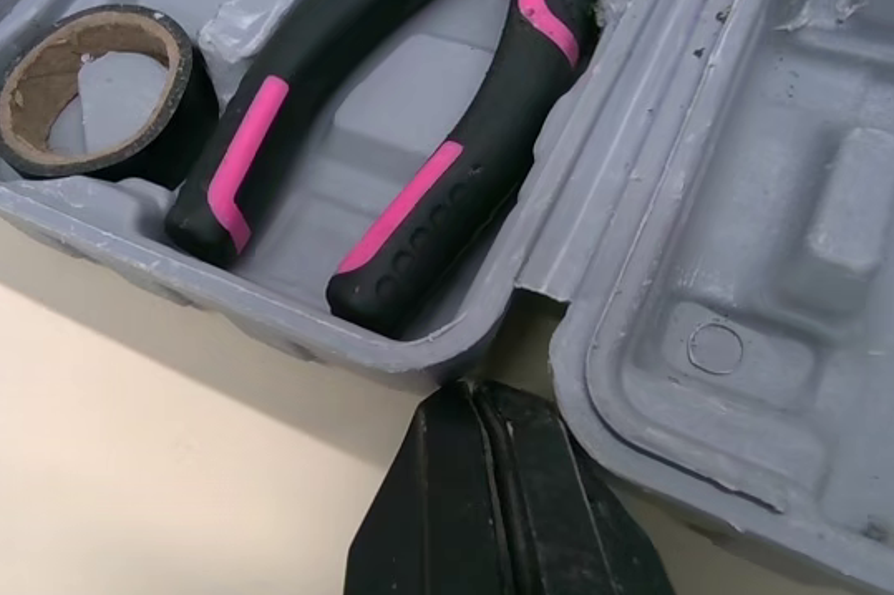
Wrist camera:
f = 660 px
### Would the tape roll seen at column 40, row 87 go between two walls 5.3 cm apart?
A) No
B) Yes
B)

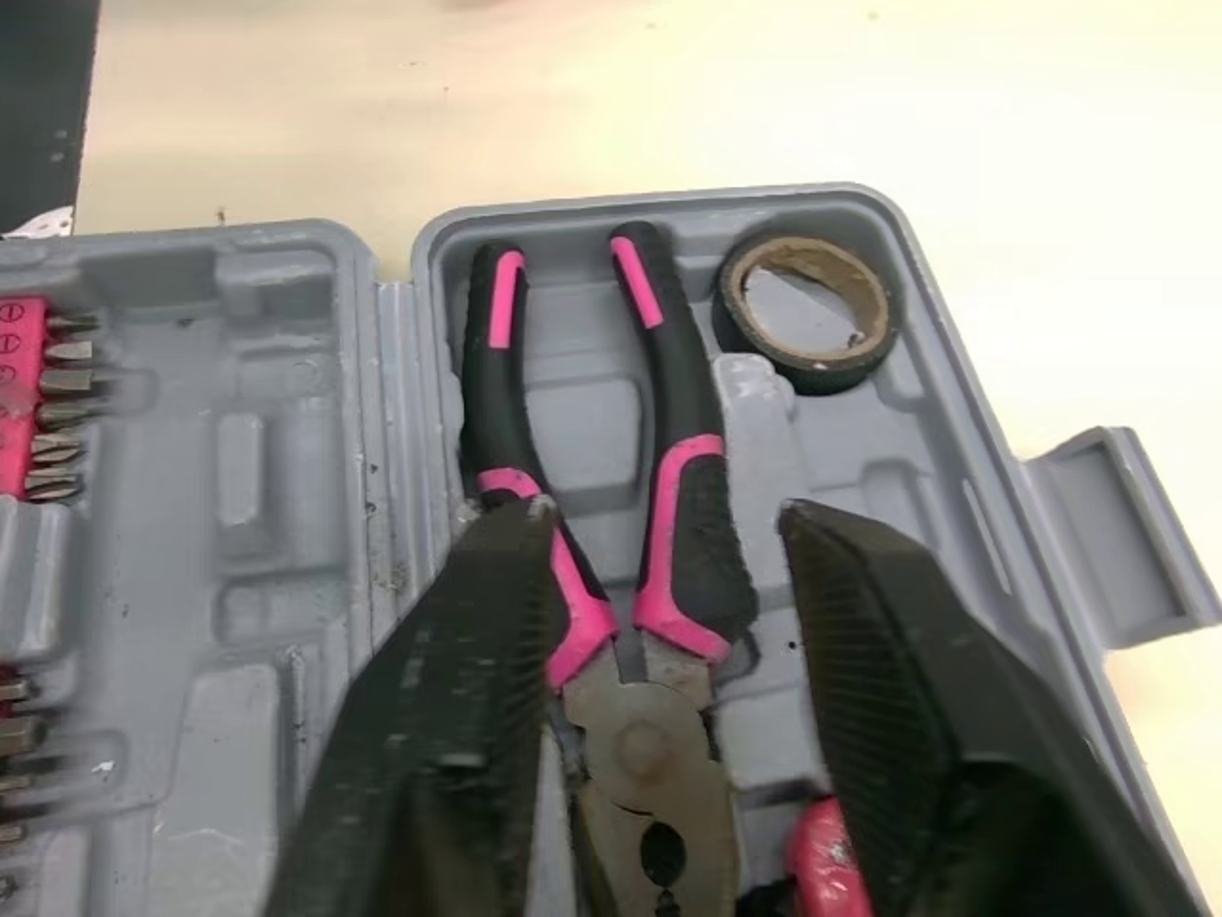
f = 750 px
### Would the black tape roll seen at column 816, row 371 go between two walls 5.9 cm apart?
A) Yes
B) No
A)

